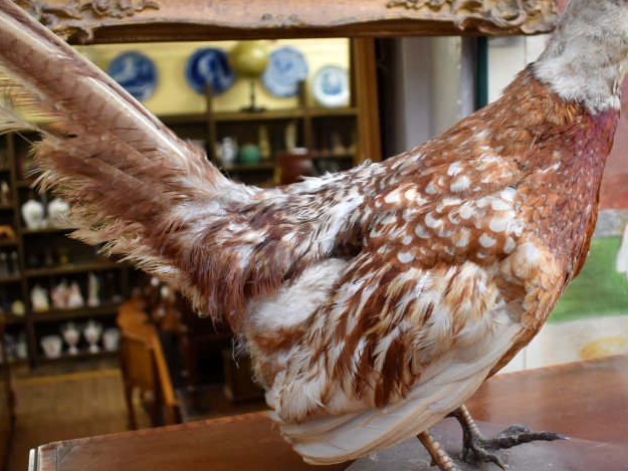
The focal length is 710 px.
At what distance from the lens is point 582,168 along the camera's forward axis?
89 cm

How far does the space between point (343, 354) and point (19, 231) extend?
152 inches

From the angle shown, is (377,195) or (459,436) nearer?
(377,195)

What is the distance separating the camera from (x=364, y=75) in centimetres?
174

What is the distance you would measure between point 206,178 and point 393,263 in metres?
0.33

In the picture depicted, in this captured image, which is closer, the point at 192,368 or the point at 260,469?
the point at 260,469

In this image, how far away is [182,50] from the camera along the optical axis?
4181 mm

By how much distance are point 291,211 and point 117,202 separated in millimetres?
240

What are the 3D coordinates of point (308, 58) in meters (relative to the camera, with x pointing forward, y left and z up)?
(4.18, 0.03, 1.04)

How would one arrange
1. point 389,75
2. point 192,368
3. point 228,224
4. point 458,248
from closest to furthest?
1. point 458,248
2. point 228,224
3. point 389,75
4. point 192,368

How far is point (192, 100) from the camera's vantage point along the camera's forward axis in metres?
4.27

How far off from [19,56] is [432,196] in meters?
0.54

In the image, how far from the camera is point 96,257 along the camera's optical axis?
450 cm

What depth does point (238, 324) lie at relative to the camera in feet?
3.30

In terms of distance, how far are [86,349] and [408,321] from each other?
13.3ft

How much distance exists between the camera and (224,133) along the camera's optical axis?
4.38 m

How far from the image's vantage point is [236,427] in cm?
129

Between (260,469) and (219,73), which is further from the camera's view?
(219,73)

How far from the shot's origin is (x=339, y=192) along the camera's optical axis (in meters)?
1.01

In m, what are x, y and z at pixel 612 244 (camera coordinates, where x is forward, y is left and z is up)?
(1.64, -0.70, -0.02)

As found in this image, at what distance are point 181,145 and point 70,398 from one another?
338 centimetres

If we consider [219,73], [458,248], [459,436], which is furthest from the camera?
[219,73]

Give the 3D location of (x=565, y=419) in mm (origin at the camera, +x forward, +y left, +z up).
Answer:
(1238, -445, -326)
